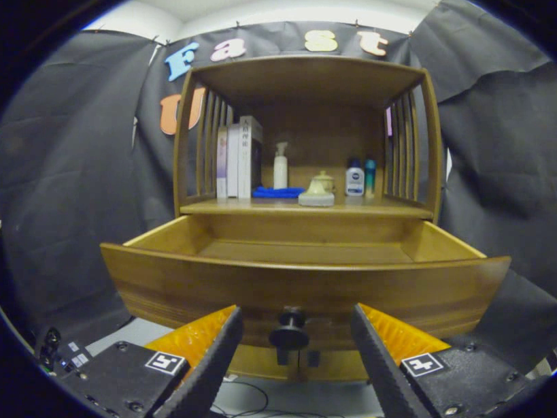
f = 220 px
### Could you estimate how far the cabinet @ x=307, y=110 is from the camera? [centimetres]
around 69.4 centimetres

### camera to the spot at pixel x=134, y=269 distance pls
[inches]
around 8.1 inches

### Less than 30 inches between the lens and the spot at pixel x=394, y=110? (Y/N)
Y

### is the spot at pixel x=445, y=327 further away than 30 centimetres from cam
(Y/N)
N

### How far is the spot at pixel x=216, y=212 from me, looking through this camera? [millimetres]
around 419 millimetres

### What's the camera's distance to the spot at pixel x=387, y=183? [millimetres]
around 652 millimetres

